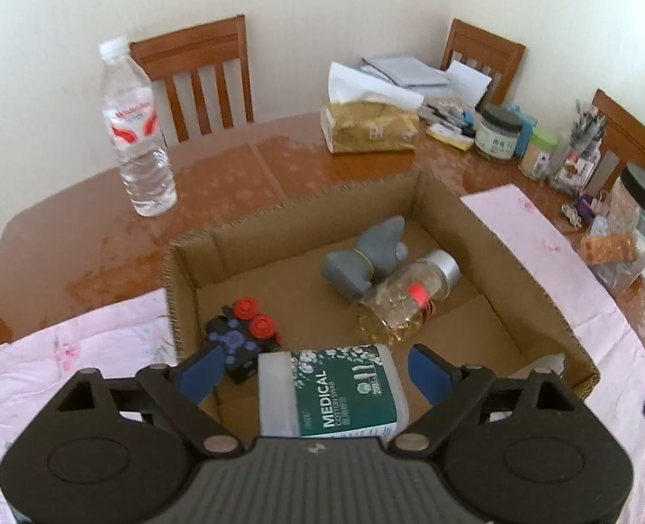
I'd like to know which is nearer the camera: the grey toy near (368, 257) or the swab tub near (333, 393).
The swab tub.
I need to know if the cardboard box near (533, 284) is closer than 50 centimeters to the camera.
Yes.
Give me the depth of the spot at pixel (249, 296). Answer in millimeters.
Roughly 276 millimeters.
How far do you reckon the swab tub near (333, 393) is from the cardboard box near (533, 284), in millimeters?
Roughly 169 millimeters.
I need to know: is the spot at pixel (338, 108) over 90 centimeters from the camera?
No.
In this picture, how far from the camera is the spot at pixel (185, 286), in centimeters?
Roughly 24.6 centimeters.
